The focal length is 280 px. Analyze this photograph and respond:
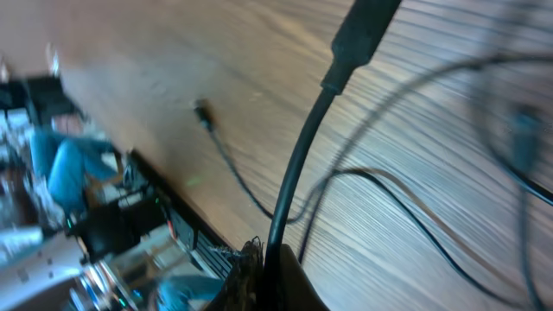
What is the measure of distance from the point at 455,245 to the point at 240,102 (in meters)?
0.252

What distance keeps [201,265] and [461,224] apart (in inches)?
18.04

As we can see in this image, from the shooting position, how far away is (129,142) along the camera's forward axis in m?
0.615

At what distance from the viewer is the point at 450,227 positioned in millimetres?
219

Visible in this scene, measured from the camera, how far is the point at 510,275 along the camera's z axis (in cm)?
20.3

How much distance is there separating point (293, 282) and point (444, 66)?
18.4cm

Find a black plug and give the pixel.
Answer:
[363,34]

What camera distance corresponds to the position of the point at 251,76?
0.994 ft

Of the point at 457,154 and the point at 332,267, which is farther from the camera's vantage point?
the point at 332,267

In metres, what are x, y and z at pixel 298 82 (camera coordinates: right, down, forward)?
(0.023, -0.068, 0.266)

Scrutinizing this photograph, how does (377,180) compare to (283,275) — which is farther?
(377,180)

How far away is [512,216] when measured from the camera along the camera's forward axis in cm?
18.9

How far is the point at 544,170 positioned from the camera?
17.0cm

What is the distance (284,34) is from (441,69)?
136mm

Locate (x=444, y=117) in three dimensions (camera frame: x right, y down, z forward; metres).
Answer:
(0.120, -0.026, 0.196)

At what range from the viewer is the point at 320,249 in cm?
32.7

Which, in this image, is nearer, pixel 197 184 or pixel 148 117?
pixel 197 184

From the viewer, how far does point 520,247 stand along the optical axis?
0.193 metres
